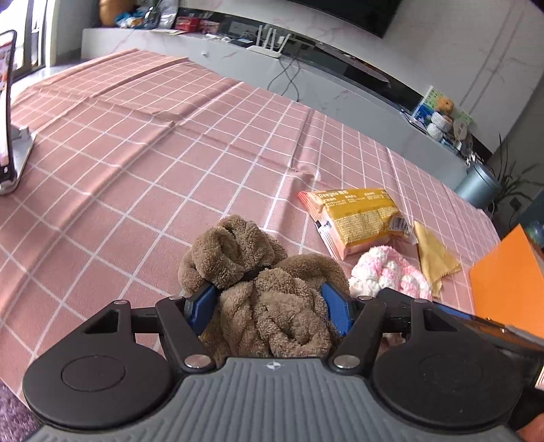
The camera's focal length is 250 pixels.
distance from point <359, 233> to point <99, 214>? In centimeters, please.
23.6 centimeters
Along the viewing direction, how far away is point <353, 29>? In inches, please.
44.8 inches
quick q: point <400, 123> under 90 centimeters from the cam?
No
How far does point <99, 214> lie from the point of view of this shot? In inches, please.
7.1 inches
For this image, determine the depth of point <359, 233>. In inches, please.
9.1 inches
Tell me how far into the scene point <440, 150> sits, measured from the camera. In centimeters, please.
126.9 centimeters
